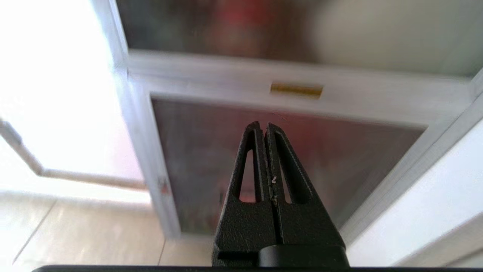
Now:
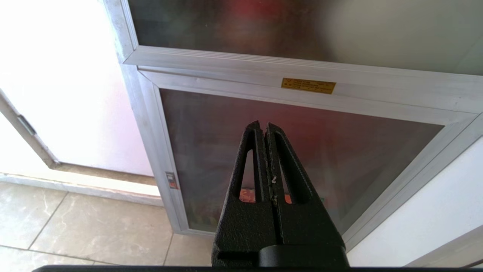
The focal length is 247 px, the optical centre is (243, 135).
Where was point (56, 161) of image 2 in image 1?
[44, 169]
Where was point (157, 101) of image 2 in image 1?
[148, 107]
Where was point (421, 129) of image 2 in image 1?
[406, 131]
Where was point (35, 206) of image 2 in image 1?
[21, 216]
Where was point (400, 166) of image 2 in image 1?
[388, 167]
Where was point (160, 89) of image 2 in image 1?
[150, 95]
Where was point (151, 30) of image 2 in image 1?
[141, 37]
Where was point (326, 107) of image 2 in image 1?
[315, 111]
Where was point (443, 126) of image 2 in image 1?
[426, 127]
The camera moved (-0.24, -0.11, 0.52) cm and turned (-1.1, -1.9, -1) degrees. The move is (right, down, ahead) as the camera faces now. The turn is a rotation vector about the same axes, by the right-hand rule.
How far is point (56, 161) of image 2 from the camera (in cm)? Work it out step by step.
In image 1: (44, 169)
Lens distortion: small
Corrected for the turn = (44, 169) rotated by (1.1, 1.9, 1) degrees = (57, 160)
Disparity in x = 57 - 56 = 1 px, too small to triangulate
Depth ~ 113.5 cm
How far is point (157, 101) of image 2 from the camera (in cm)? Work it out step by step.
In image 1: (148, 107)
Lens distortion: small
Corrected for the turn = (148, 107) rotated by (1.1, 1.9, 1) degrees = (158, 101)
Disparity in x = 158 - 157 = 1 px, too small to triangulate
Depth ~ 49.6 cm
